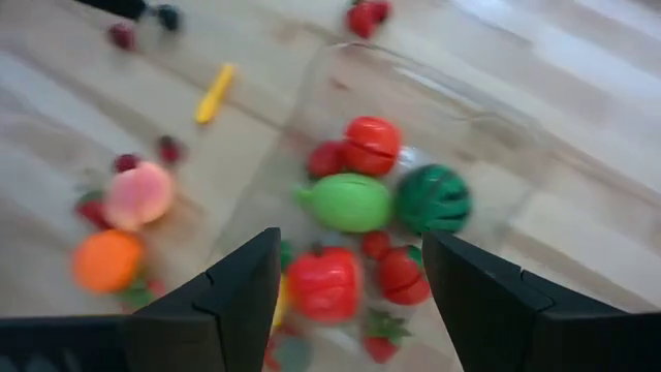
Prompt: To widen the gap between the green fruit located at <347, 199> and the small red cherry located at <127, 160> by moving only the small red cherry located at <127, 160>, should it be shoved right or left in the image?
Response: left

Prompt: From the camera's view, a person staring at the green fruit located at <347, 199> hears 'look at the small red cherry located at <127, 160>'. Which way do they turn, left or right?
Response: left

